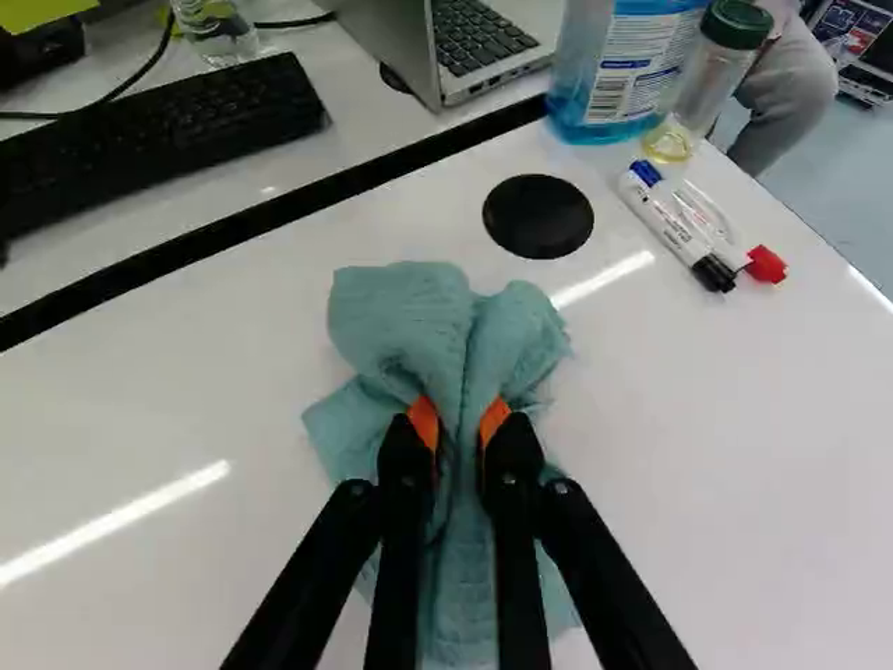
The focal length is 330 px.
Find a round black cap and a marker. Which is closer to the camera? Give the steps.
Round black cap: at (537, 215), depth ≈ 27.2 cm
Marker: at (715, 275), depth ≈ 23.6 cm
Comparison: 23.6 < 27.2
Answer: marker
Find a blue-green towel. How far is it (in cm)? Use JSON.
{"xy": [416, 334], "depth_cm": 14.6}
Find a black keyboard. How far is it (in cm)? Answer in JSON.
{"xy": [472, 35], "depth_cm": 33.3}
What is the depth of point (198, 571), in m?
0.181
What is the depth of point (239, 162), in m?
0.294
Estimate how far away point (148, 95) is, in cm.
29.6
